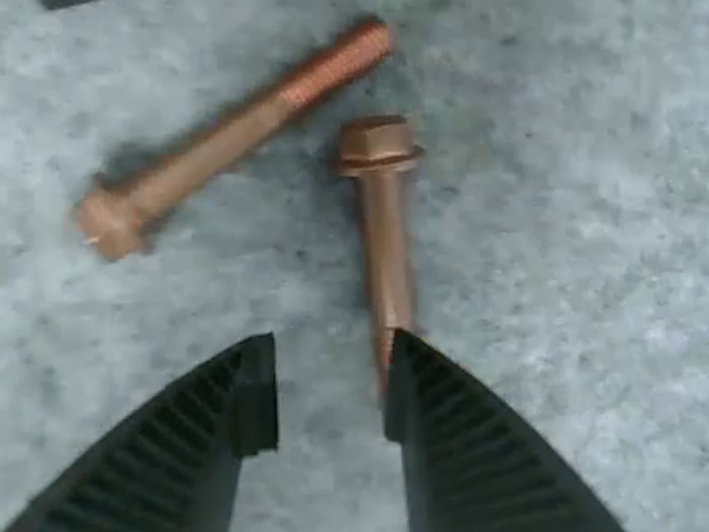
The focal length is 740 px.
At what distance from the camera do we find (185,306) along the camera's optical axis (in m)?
0.165

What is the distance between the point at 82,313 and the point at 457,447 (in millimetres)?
91

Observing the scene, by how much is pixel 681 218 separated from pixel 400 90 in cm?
7.6

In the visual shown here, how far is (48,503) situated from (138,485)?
0.033 ft

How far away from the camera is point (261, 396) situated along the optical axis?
11.2cm

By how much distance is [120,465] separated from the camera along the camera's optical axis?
0.300 feet

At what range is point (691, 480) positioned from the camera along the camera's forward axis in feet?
0.659

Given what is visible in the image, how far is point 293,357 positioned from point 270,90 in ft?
0.202

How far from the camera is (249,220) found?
0.534ft

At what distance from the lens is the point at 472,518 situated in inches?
3.94

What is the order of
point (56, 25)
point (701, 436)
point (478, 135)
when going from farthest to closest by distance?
point (701, 436)
point (478, 135)
point (56, 25)

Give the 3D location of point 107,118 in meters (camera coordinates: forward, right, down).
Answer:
(0.153, -0.052, -0.031)

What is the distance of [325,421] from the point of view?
0.177m

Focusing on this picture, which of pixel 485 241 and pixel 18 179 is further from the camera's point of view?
pixel 485 241

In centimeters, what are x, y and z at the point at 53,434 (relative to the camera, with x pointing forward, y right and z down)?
(16.6, -6.8, 3.8)

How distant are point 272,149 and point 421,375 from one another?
61 mm

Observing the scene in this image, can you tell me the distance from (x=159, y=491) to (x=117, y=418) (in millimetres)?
86

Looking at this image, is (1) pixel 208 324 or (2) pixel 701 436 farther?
(2) pixel 701 436

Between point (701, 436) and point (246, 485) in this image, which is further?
point (701, 436)

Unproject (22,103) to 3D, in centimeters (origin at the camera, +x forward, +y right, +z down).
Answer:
(14.9, -6.9, -3.3)

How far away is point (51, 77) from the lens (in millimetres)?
149

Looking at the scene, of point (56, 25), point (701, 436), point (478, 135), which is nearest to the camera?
point (56, 25)

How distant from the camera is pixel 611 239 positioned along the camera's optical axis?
18.0 centimetres
